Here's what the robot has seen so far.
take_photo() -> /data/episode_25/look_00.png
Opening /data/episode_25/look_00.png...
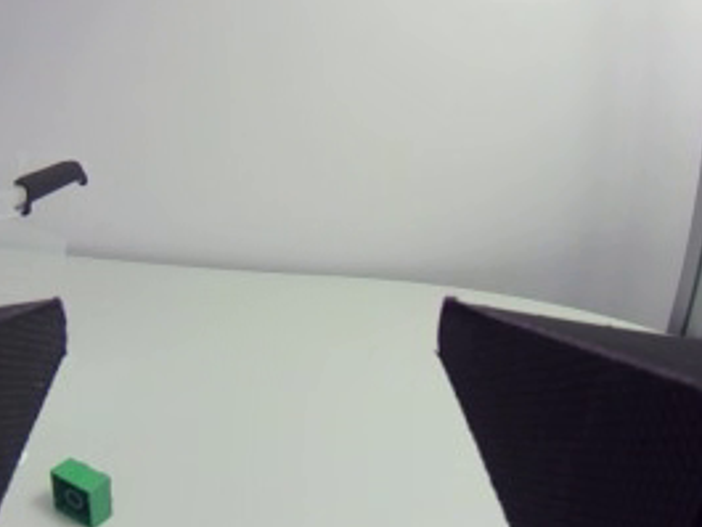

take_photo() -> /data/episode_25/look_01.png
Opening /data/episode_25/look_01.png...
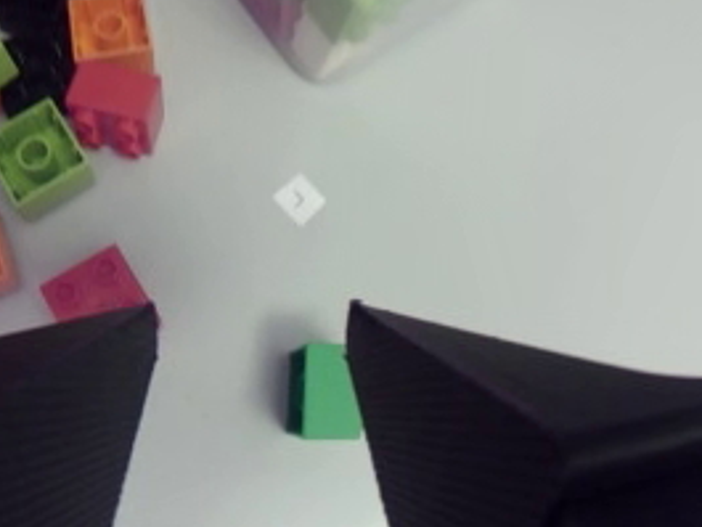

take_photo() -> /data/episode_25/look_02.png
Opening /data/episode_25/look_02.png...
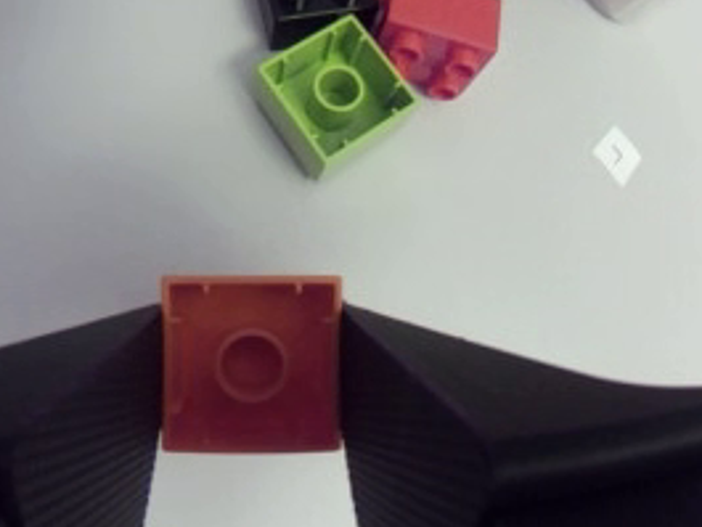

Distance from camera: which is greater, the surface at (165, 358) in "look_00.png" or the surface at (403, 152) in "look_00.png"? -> Probably the surface at (403, 152) in "look_00.png".
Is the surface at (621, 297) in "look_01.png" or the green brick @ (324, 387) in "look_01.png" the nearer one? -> It looks like the green brick @ (324, 387) in "look_01.png" is nearer.
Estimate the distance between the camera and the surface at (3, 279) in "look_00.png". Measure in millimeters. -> 368 mm or so.
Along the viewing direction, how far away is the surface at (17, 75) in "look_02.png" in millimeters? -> Roughly 157 mm from the viewpoint.
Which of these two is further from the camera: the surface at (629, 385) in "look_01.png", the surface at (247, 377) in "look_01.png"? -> I think the surface at (247, 377) in "look_01.png".
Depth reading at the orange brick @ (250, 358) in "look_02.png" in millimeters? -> Somewhere near 101 mm.
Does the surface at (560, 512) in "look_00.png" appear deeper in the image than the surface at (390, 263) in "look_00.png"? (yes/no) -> no
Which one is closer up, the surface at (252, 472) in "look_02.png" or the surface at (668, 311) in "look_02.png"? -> The surface at (252, 472) in "look_02.png" is nearer the lens.
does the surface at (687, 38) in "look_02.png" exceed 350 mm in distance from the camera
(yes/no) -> no
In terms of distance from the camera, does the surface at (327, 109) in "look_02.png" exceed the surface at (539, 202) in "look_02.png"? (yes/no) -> no
